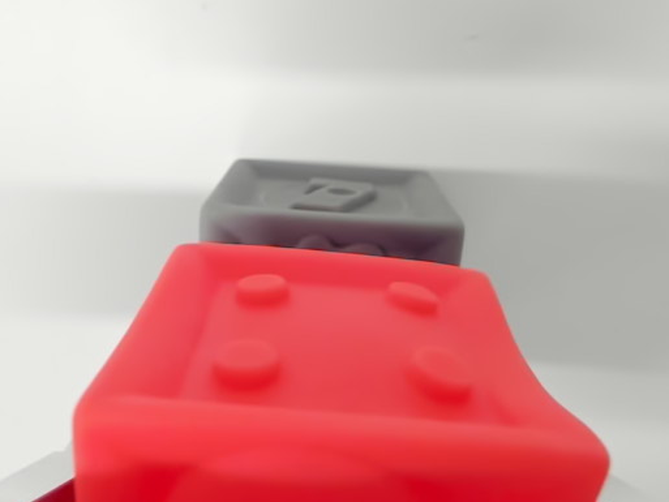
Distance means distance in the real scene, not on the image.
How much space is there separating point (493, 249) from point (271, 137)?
2.74 inches

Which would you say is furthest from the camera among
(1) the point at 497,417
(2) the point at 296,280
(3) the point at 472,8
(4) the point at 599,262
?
(4) the point at 599,262

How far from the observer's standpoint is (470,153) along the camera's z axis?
0.179 metres

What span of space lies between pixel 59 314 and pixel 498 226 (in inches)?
5.09

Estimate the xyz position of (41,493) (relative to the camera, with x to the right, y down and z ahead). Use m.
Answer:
(-0.037, 0.030, 0.084)

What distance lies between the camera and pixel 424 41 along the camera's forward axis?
17.0 cm

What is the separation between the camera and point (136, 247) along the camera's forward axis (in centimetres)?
18.7

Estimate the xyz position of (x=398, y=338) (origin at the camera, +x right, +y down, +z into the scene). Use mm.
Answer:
(8, 11, 86)

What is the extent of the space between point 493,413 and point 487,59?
0.121m

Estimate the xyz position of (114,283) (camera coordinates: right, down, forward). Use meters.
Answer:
(-0.063, 0.009, 0.191)

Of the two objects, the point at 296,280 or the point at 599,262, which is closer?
the point at 296,280

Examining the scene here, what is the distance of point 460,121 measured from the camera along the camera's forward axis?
17.6cm

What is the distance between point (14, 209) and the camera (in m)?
0.184

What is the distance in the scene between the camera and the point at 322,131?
17.7cm

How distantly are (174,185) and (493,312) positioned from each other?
4.42 inches

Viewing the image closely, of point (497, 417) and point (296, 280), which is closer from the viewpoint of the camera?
point (497, 417)

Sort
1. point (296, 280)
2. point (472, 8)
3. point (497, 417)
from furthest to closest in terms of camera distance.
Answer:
point (472, 8) → point (296, 280) → point (497, 417)

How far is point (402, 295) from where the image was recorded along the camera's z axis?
9.4cm

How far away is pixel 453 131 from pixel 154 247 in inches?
3.51

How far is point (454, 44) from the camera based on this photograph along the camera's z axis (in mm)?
170

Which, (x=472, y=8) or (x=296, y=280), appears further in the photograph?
(x=472, y=8)

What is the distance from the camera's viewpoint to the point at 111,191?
0.182 metres

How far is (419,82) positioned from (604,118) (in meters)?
0.050
